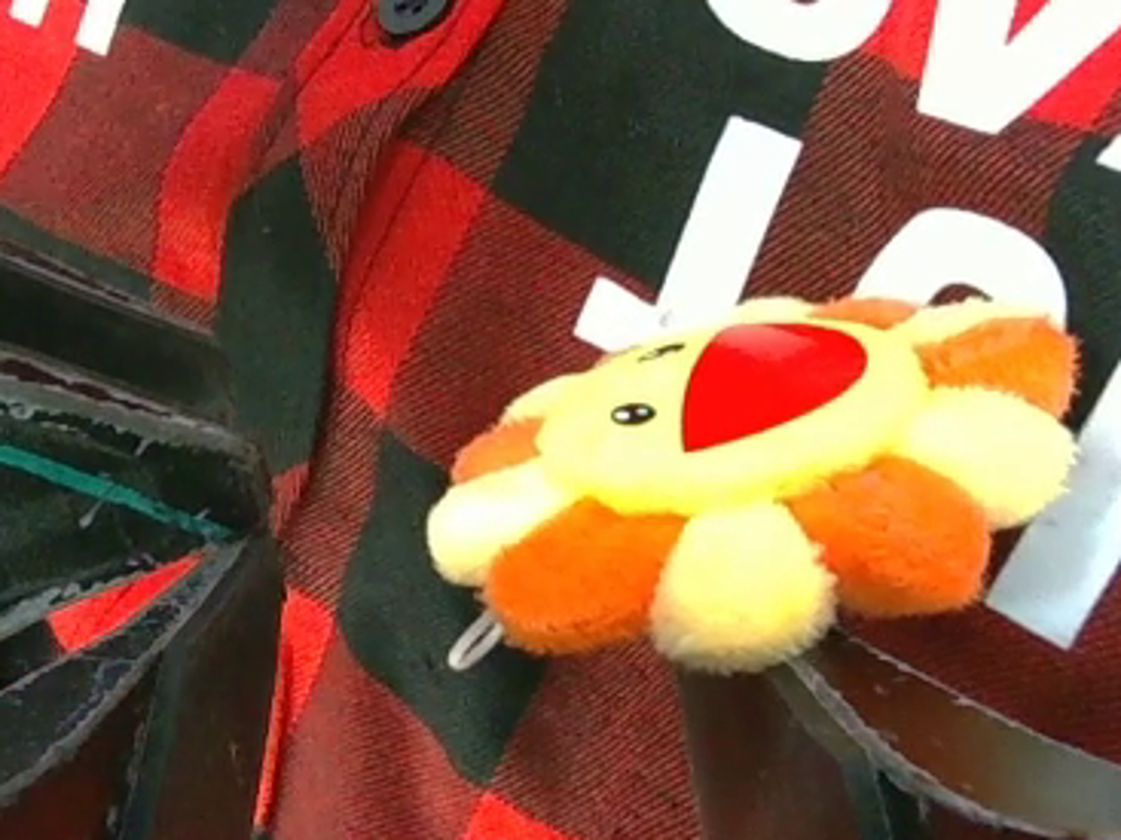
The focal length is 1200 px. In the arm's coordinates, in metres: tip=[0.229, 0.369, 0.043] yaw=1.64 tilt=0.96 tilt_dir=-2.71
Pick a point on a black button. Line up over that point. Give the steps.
Black button: pixel (416, 1)
Spot straight below the gripper: (536, 545)
Offset right in the picture ≈ -0.017 m
Offset up in the picture ≈ 0.078 m
Picture right, in the arm's axes = (cos(yaw), sin(yaw)) = (cos(1.64), sin(1.64)) = (-0.069, 0.998)
Picture up, in the arm's axes = (-sin(yaw), cos(yaw)) = (-0.998, -0.069)
Move = offset right · picture right + offset up · picture up = -0.017 · (-0.069, 0.998) + 0.078 · (-0.998, -0.069) = (-0.077, -0.022) m
Goal = tip + move = (0.229, 0.369) + (-0.077, -0.022) = (0.152, 0.347) m
Distance to move = √((-0.077)² + (-0.022)²) = 0.080 m
Lined up before moving (within 0.02 m)? 0.080 ≥ 0.02, so no
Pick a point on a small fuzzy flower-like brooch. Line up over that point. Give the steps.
Small fuzzy flower-like brooch: pixel (762, 474)
Spot straight below the gripper: (536, 545)
Offset right in the picture ≈ 0.043 m
Offset up in the picture ≈ 0.013 m
Picture right, in the arm's axes = (cos(yaw), sin(yaw)) = (cos(1.64), sin(1.64)) = (-0.069, 0.998)
Picture up, in the arm's axes = (-sin(yaw), cos(yaw)) = (-0.998, -0.069)
Move = offset right · picture right + offset up · picture up = 0.043 · (-0.069, 0.998) + 0.013 · (-0.998, -0.069) = (-0.016, 0.042) m
Goal = tip + move = (0.229, 0.369) + (-0.016, 0.042) = (0.213, 0.411) m
Distance to move = √((-0.016)² + 0.042²) = 0.045 m
Lined up before moving (within 0.02 m)? 0.045 ≥ 0.02, so no
